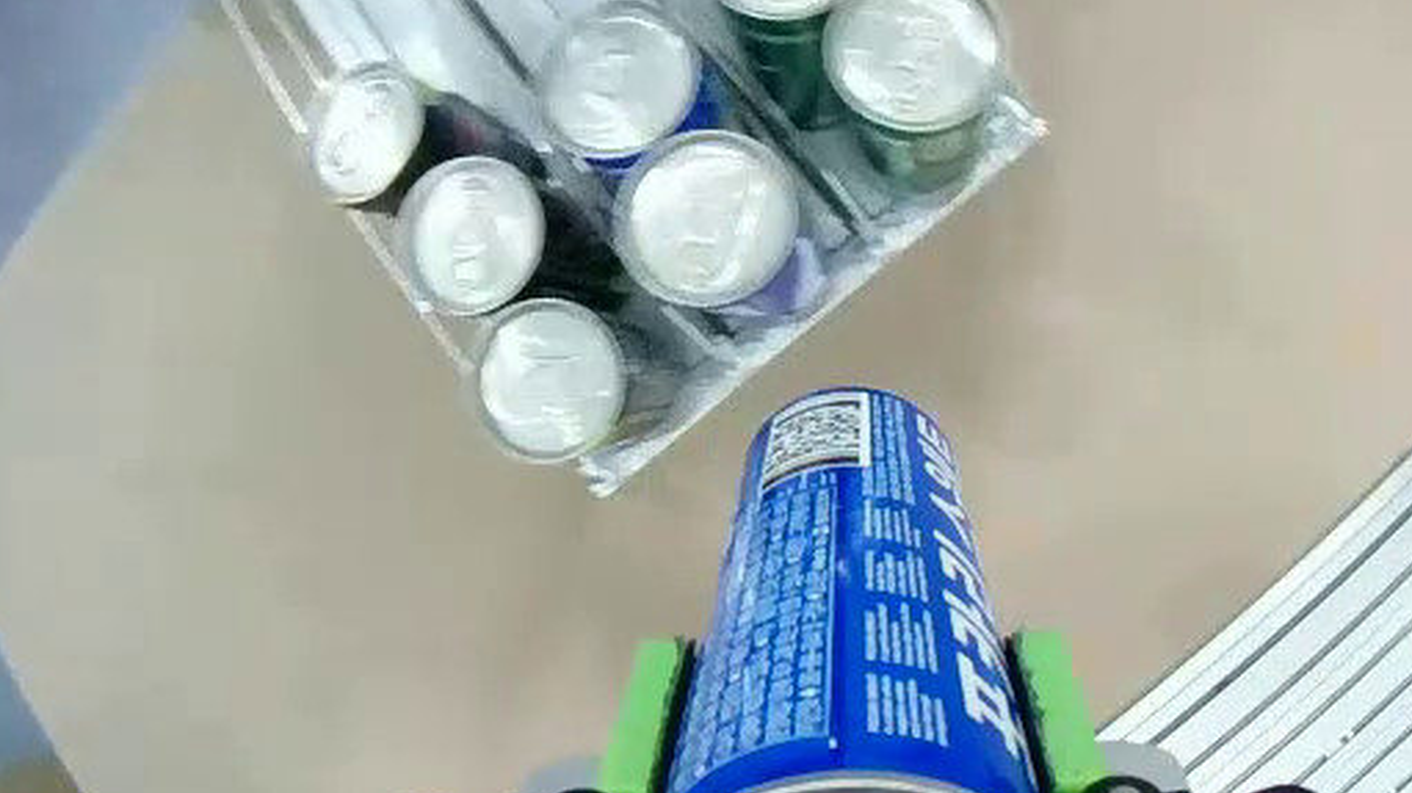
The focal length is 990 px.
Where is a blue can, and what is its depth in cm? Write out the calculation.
Location: (625, 84)
Edge pixels: (550, 127), (695, 46)
Span in pixels = sqrt((695 - 550)^2 + (127 - 46)^2) = 166 px
Real span: about 5.0 cm
Depth = focal length * real span / span in pixels = 990 * 5.0 / 166 = 29.8 cm
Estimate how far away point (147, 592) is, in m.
0.45
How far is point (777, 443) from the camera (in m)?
0.18
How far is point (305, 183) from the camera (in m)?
0.44
